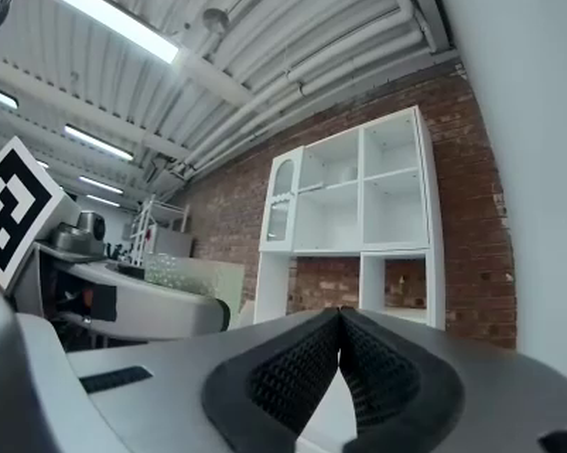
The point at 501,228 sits 62.5 cm from the camera.
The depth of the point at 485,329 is 61.4 cm.
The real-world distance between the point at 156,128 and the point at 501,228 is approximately 411.6 cm.
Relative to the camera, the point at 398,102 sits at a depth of 114.4 cm.
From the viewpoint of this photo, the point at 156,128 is 306.2 cm away.
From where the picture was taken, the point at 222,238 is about 247.9 cm away.
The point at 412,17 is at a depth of 71.9 cm.
